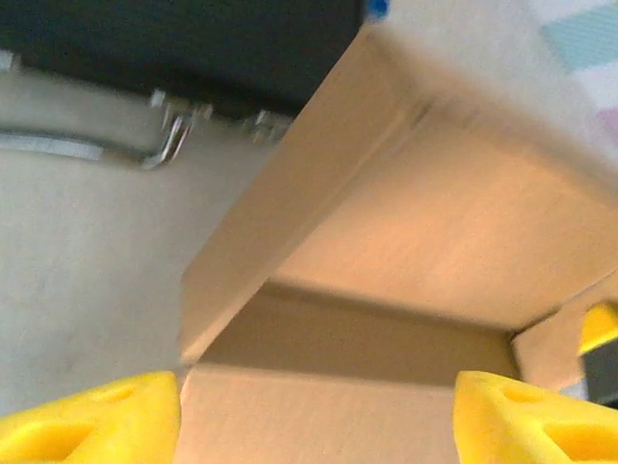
How much distance separates the camera from the point at 573,413?
Options: 4.4 centimetres | 7.2 centimetres

7.2 centimetres

Where along the depth axis is the black case seen at 154,2, counting from the camera?
Options: 21.1 centimetres | 40.8 centimetres | 10.9 centimetres | 5.6 centimetres

21.1 centimetres

What's the z-distance of the point at 238,404 from the camera?
Options: 24.5 centimetres | 48.6 centimetres

24.5 centimetres

is the point at 454,34 more distant from the lens than the tray seen at 416,242
Options: No | Yes

Yes

From the camera, how far is the point at 166,172?
Options: 19.1 centimetres | 42.6 centimetres | 28.5 centimetres

28.5 centimetres

Distance of the point at 80,345 from the lens?
Options: 7.3 centimetres | 3.9 centimetres | 26.2 centimetres | 13.8 centimetres

26.2 centimetres

Give me the range from the camera to the point at 116,358.
Options: 2.6 centimetres | 27.4 centimetres | 12.5 centimetres | 5.7 centimetres

27.4 centimetres

